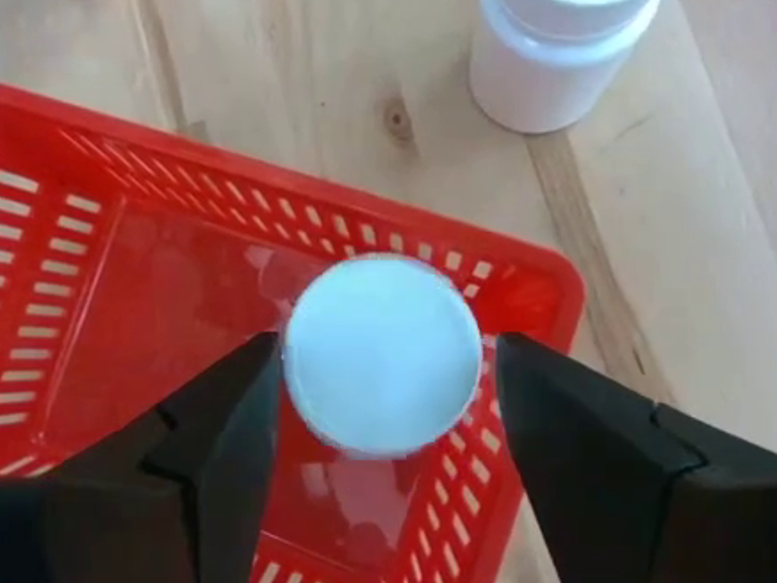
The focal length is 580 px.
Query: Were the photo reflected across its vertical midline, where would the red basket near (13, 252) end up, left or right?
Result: right
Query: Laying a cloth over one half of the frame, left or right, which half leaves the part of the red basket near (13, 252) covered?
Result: left
